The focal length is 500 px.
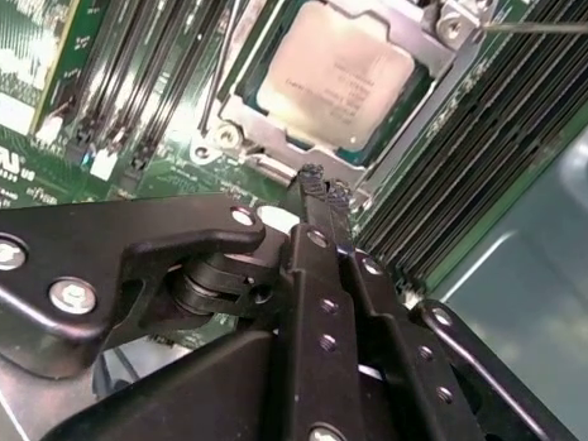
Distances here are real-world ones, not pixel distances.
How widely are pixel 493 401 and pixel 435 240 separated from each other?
113 millimetres

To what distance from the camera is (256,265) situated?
0.113 meters

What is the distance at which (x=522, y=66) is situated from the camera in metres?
0.178

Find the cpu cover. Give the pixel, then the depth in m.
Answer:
[445, 60], 0.172 m

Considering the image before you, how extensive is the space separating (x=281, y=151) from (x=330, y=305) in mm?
100

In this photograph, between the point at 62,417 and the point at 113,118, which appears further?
the point at 113,118

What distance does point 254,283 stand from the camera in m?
0.113

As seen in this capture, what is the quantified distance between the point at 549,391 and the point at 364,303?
85 mm

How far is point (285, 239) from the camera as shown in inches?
5.04

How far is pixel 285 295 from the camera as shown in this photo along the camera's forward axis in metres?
0.098

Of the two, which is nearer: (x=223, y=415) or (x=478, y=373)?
(x=223, y=415)

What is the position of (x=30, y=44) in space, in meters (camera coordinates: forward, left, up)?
(0.168, 0.089, 0.060)

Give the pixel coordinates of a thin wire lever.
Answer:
(578, 28)

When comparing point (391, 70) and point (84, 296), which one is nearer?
point (84, 296)

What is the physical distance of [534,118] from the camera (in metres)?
0.187

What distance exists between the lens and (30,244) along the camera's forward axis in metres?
0.073

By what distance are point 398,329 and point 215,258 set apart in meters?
0.041

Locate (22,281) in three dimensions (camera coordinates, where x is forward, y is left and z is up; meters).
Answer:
(0.066, 0.037, -0.008)

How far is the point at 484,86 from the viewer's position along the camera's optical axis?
18.1 centimetres
